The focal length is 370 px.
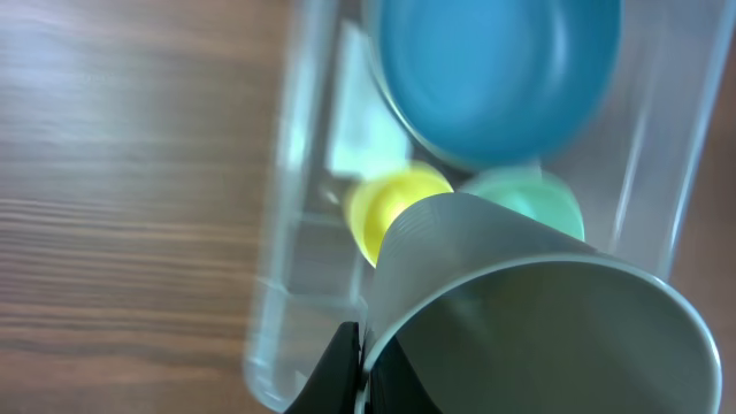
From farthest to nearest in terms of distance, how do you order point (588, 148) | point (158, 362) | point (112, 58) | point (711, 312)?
point (711, 312) → point (588, 148) → point (158, 362) → point (112, 58)

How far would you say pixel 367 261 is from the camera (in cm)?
34.2

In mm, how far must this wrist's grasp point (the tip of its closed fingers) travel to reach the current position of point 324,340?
266

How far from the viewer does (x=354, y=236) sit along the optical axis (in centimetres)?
33.3

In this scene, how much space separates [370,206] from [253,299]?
0.424ft

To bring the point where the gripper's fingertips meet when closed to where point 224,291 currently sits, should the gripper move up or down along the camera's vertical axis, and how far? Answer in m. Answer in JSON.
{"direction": "down", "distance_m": 0.037}

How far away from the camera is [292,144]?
312 millimetres

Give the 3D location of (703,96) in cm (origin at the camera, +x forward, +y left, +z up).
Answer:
(40.9, -36.9, 12.4)

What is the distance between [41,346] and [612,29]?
518mm

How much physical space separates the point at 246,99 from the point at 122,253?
0.157 meters

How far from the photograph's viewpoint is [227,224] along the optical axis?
30.8 cm

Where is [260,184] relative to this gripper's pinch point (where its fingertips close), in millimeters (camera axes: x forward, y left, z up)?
(215, 90, 53)

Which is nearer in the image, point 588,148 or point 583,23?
point 583,23

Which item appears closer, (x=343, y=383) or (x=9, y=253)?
(x=343, y=383)

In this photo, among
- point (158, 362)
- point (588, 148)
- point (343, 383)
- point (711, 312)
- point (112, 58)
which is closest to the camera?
point (343, 383)

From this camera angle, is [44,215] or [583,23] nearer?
[44,215]

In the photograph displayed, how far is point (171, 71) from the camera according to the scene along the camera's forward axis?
28.4 cm

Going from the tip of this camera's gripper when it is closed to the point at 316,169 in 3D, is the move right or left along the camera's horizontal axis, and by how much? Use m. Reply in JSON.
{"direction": "left", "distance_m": 0.044}

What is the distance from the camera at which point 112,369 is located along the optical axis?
11.88 inches

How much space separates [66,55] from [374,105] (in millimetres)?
231

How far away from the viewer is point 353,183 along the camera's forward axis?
328 mm

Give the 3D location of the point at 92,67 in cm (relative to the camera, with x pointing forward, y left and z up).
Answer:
(27.1, 20.4, 10.3)

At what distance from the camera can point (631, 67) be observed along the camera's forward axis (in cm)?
38.2

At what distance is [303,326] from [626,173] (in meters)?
0.371

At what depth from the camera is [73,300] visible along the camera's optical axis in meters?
0.288

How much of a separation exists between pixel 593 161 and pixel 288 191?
1.025ft

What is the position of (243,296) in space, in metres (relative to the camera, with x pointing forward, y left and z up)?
(0.319, 0.108, -0.076)
